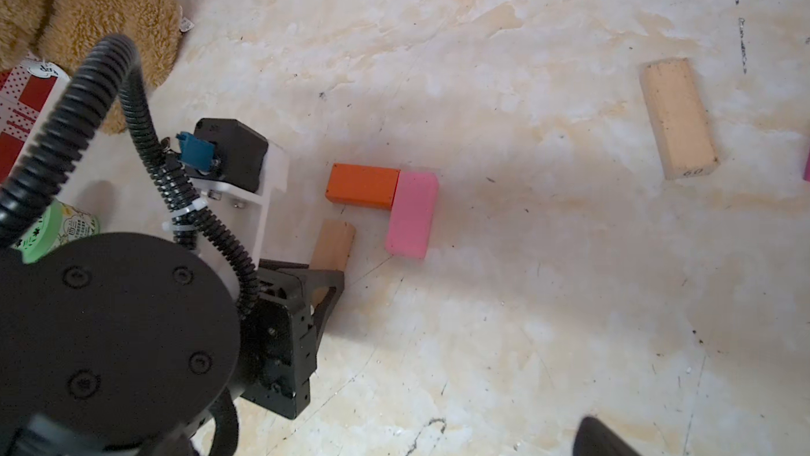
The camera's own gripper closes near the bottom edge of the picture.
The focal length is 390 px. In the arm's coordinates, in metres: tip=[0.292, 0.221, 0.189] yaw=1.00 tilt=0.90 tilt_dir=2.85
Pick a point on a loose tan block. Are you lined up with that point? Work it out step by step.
Loose tan block: at (678, 125)
Spot straight below the gripper: (464, 421)
Error right in the image ≈ 0.150 m
Error up in the image ≈ 0.165 m
Image right, in the arm's axes = (cos(yaw), sin(yaw)) = (cos(1.00), sin(1.00)) = (0.540, 0.841)
Image up, in the arm's axes = (-sin(yaw), cos(yaw)) = (-0.841, 0.540)
Move = error right · image right + error up · image up = 0.150 · (0.540, 0.841) + 0.165 · (-0.841, 0.540) = (-0.058, 0.215) m
New position = tip + move = (0.292, 0.221) + (-0.058, 0.215) = (0.234, 0.436) m
Distance to move = √((-0.058)² + 0.215²) = 0.223 m
Lined up (within 0.02 m)? 0.223 ≥ 0.02, so no
